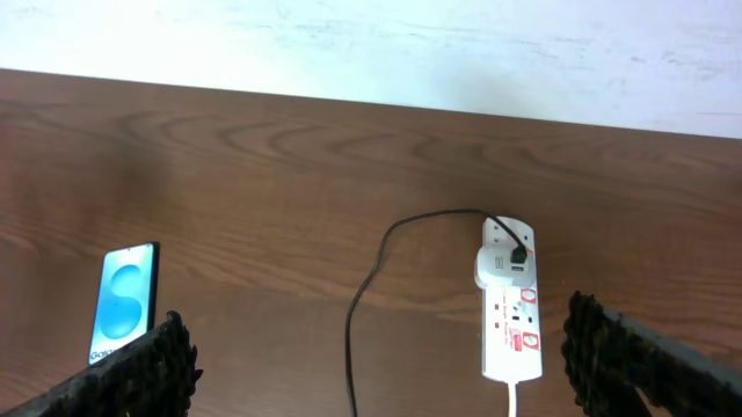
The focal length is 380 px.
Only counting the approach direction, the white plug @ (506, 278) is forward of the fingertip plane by 299 millimetres.
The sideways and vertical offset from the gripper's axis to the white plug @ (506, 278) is 162 millimetres to the right and 191 millimetres down.
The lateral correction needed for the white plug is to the right.
